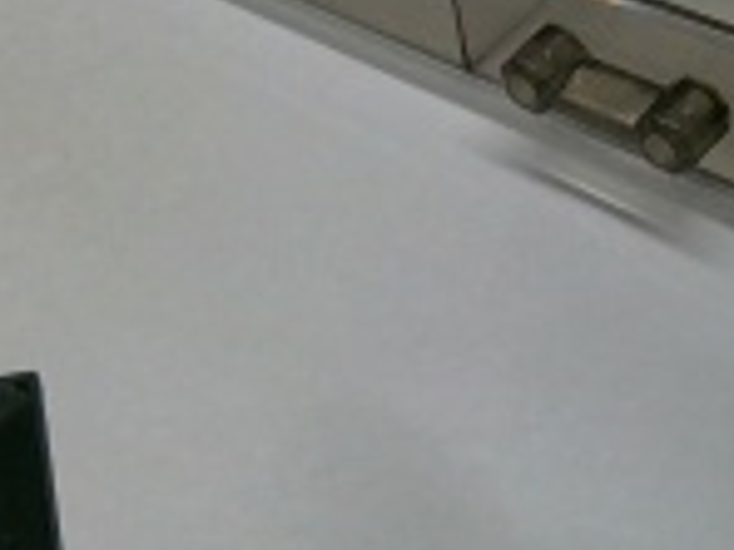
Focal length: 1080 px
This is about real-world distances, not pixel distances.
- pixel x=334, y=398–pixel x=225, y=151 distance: 60 millimeters
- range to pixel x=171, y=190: 190 millimeters
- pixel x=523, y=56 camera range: 168 millimeters
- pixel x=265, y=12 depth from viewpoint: 219 millimeters
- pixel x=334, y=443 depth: 149 millimeters
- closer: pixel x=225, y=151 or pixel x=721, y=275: pixel x=721, y=275
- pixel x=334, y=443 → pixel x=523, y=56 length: 67 millimeters
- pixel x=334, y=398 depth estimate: 154 millimeters
